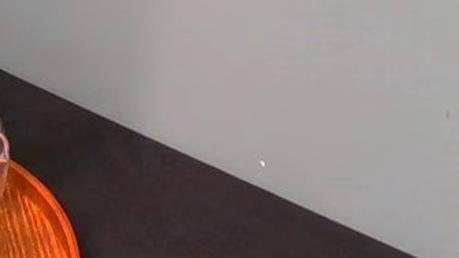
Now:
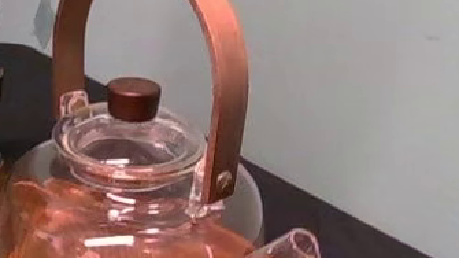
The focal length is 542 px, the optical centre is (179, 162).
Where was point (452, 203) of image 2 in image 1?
[219, 110]
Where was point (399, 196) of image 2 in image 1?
[177, 110]
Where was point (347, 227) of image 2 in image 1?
[132, 144]
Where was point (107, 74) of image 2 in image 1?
out of view
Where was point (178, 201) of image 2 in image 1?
out of view
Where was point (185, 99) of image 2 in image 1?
out of view
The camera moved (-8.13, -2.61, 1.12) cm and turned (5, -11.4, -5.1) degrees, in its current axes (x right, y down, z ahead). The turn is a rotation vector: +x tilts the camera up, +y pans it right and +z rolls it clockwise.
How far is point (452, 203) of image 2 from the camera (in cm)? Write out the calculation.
Match in image 1: (219, 110)
Lens distortion: small
Corrected for the turn = (219, 110) rotated by (-5, 11.4, 5.1) degrees = (333, 165)
Parallax in x = 333 - 452 = -119 px
Pixels from centre = 333 - 179 = 154 px
Depth = (focal length * move right - pixels from centre * move ahead) / parallax = (542 * (-8.13) - 154 * 1.12) / (-119) = (-4406.46 - 172.48) / (-119) = -4578.94 / (-119) = 38.5 cm
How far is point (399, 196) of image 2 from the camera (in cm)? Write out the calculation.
Match in image 1: (177, 110)
Lens distortion: small
Corrected for the turn = (177, 110) rotated by (-5, 11.4, 5.1) degrees = (289, 162)
Parallax in x = 289 - 399 = -110 px
Pixels from centre = 289 - 179 = 110 px
Depth = (focal length * move right - pixels from centre * move ahead) / parallax = (542 * (-8.13) - 110 * 1.12) / (-110) = (-4406.46 - 123.2) / (-110) = -4529.66 / (-110) = 41.2 cm
